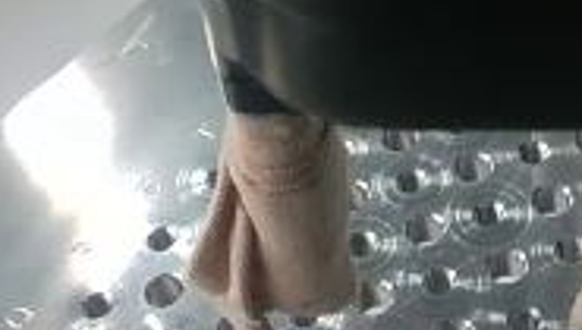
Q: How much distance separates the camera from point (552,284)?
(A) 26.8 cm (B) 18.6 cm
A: B
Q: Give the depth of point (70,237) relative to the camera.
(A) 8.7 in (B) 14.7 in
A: A
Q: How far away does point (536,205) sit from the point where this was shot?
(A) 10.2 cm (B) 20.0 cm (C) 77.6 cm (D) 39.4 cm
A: B
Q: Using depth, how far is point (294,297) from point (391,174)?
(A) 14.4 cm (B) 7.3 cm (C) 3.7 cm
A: B
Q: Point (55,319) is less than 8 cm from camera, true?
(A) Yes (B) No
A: B
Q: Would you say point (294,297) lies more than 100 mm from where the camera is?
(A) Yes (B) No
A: A
